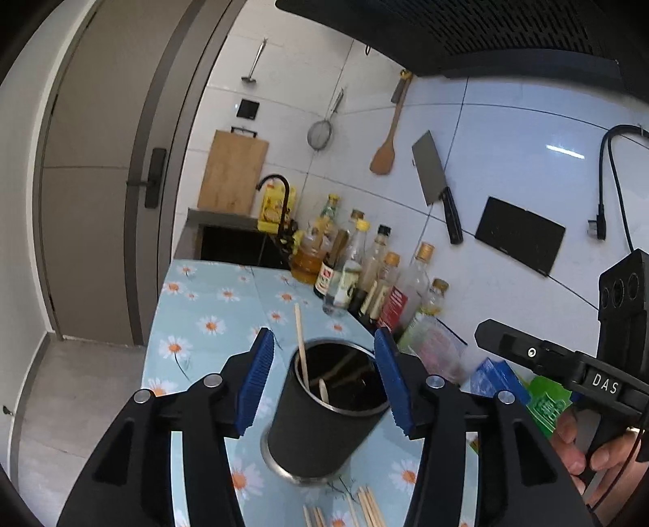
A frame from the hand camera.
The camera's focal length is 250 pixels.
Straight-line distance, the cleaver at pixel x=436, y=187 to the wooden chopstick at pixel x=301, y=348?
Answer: Roughly 18 inches in a straight line.
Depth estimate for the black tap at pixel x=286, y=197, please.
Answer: Maybe 41 inches.
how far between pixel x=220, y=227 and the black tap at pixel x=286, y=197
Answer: Close to 13 inches.
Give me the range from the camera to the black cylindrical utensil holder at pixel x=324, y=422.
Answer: Close to 7 inches.
